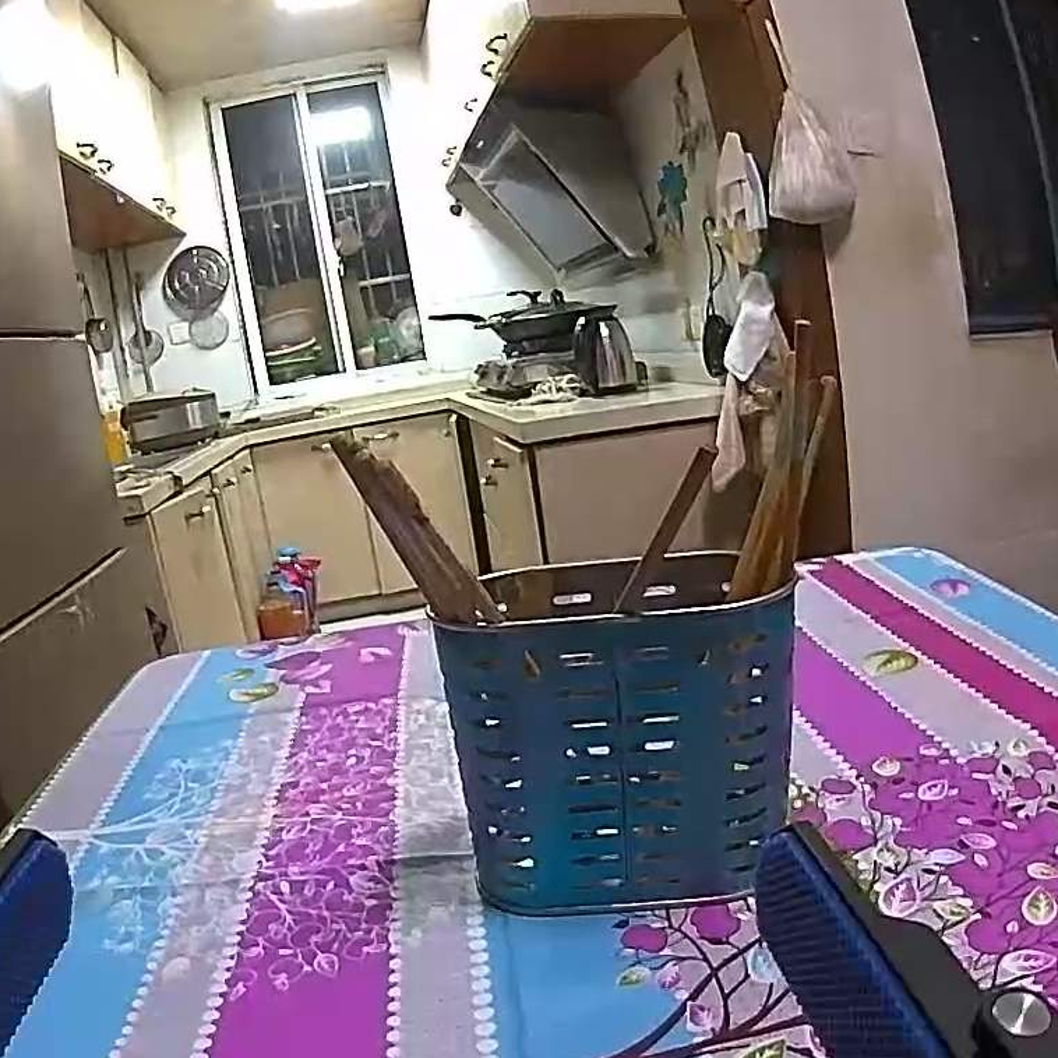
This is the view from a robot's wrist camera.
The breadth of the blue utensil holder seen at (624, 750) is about 0.14 meters.
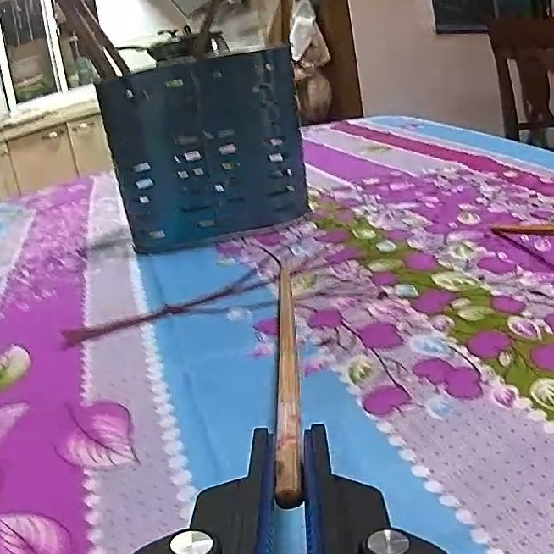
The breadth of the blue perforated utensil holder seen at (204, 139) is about 0.14 meters.
